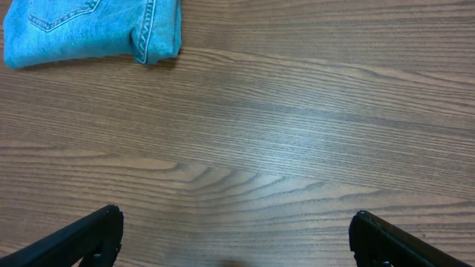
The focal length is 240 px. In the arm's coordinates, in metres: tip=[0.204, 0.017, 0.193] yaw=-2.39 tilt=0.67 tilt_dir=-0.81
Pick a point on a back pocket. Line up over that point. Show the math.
Back pocket: at (52, 12)
Going straight down, the gripper lands at: (237, 196)
Gap right in the image ≈ -0.226 m
Gap up in the image ≈ 0.217 m
Image right, in the arm's axes = (cos(yaw), sin(yaw)) = (cos(-2.39), sin(-2.39)) = (-0.731, -0.683)
Image up, in the arm's axes = (-sin(yaw), cos(yaw)) = (0.683, -0.731)
Move = gap right × image right + gap up × image up = -0.226 × (-0.731, -0.683) + 0.217 × (0.683, -0.731) = (0.313, -0.004) m
Goal = tip + move = (0.204, 0.017) + (0.313, -0.004) = (0.517, 0.013) m
Length of the move = √(0.313² + (-0.004)²) = 0.313 m
Lined up to begin with (within 0.02 m)? 0.313 ≥ 0.02, so no
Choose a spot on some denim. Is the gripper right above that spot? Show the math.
Denim: at (58, 30)
Going straight down, the gripper lands at: (237, 196)
Gap right in the image ≈ -0.214 m
Gap up in the image ≈ 0.192 m
Image right, in the arm's axes = (cos(yaw), sin(yaw)) = (cos(-2.39), sin(-2.39)) = (-0.731, -0.683)
Image up, in the arm's axes = (-sin(yaw), cos(yaw)) = (0.683, -0.731)
Move = gap right × image right + gap up × image up = -0.214 × (-0.731, -0.683) + 0.192 × (0.683, -0.731) = (0.288, 0.006) m
Goal = tip + move = (0.204, 0.017) + (0.288, 0.006) = (0.492, 0.023) m
Length of the move = √(0.288² + 0.006²) = 0.288 m
Lined up (within 0.02 m)? 0.288 ≥ 0.02, so no
